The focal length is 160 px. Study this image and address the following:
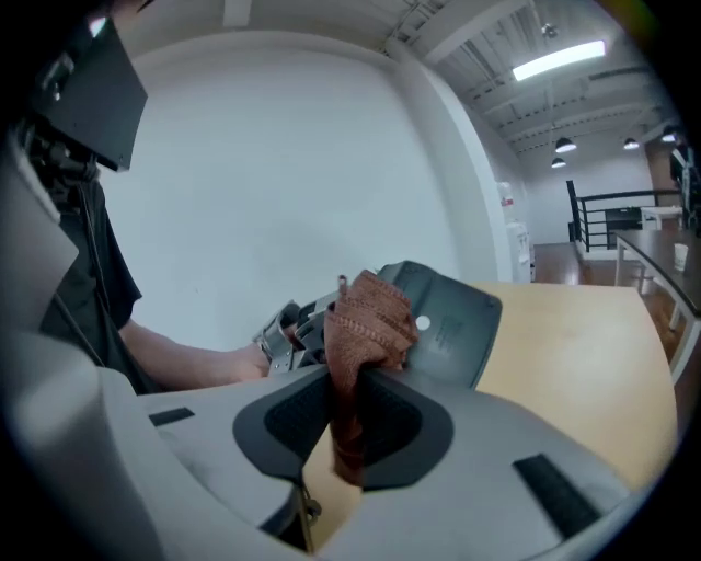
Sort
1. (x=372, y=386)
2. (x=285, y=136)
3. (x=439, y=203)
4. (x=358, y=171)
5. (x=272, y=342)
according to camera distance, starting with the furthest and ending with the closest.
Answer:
(x=439, y=203)
(x=358, y=171)
(x=285, y=136)
(x=272, y=342)
(x=372, y=386)

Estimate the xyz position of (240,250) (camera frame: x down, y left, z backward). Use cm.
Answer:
(-10.3, 40.1, -53.4)

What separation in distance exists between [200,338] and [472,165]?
1.772 metres

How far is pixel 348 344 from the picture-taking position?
9.4cm

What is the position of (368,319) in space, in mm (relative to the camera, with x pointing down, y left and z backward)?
(25, -11, -97)

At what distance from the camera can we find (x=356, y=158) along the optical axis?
2.424 ft

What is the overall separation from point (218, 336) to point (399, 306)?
2.246ft

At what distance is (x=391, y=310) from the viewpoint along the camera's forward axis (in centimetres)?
10.0

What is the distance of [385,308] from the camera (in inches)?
3.93

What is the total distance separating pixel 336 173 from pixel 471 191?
97.5 cm

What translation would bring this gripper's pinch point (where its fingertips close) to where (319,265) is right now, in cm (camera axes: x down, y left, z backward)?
(-10.6, 12.1, -56.3)

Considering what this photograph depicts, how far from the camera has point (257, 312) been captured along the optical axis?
563 millimetres

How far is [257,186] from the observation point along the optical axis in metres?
0.549

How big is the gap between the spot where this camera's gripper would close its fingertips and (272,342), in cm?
10.4

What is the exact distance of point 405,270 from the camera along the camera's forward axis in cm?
16.1

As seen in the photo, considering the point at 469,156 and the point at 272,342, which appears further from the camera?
the point at 469,156

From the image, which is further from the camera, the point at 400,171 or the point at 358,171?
the point at 400,171

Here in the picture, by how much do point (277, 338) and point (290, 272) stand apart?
1.582 ft

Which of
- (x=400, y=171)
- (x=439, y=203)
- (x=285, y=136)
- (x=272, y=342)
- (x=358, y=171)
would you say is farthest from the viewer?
(x=439, y=203)

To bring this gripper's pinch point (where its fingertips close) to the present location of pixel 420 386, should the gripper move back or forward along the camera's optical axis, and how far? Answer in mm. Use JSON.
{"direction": "back", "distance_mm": 35}

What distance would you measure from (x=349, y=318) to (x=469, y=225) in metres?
1.384

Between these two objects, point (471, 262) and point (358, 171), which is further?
point (471, 262)

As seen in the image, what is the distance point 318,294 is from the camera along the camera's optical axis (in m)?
0.668

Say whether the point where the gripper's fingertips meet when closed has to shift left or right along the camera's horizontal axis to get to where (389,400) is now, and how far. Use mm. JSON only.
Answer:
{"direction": "right", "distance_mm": 27}

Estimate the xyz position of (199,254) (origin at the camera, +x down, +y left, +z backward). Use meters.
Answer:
(-0.086, 0.540, -0.469)

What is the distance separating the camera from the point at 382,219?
81.2cm

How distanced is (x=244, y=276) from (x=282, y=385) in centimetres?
59.0
